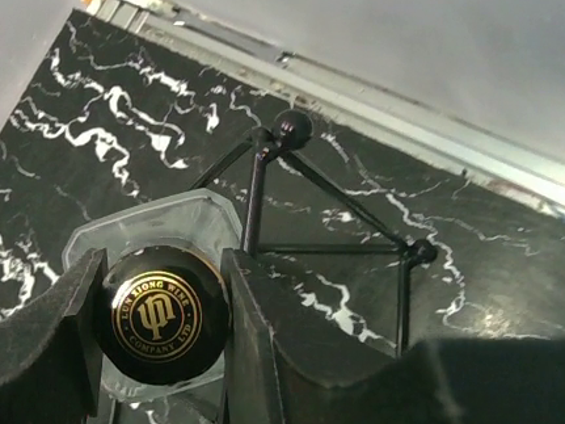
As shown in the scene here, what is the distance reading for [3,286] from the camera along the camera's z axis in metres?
0.47

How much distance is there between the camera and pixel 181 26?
1.612 feet

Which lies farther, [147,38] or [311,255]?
[147,38]

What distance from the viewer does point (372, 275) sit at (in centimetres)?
35.3

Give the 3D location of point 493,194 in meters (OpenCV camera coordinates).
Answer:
(0.113, -0.010, 0.338)

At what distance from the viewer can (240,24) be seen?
18.15 inches

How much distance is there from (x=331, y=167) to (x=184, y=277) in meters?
0.28

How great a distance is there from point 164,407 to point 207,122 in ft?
0.68

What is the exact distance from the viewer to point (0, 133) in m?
0.53

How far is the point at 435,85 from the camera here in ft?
1.12

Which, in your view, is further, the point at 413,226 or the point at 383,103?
the point at 383,103

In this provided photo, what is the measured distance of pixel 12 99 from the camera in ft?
1.75

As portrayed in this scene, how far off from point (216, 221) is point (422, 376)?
1.190 feet

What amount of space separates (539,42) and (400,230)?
0.487 feet

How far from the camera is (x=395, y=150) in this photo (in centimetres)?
37.0

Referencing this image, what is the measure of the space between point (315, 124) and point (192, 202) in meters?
0.10

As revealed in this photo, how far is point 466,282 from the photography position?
333 millimetres

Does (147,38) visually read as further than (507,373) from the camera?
Yes

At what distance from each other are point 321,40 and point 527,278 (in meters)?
0.18

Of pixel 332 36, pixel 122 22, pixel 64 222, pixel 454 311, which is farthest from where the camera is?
pixel 122 22

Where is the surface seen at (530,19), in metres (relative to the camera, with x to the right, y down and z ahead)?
(0.084, -0.067, 0.213)

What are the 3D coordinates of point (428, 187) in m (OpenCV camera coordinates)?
(0.083, -0.015, 0.355)

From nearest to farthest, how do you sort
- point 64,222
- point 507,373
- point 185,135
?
point 507,373
point 185,135
point 64,222
